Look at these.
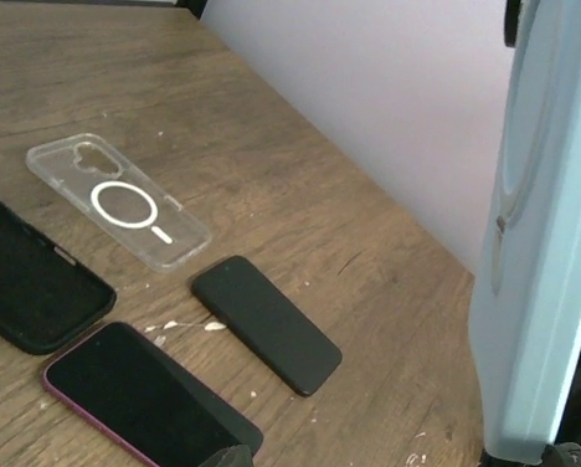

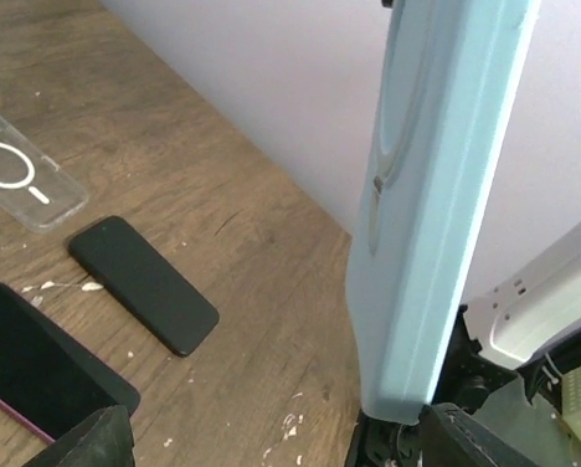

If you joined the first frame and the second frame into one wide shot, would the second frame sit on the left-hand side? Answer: no
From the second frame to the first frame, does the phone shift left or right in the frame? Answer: right
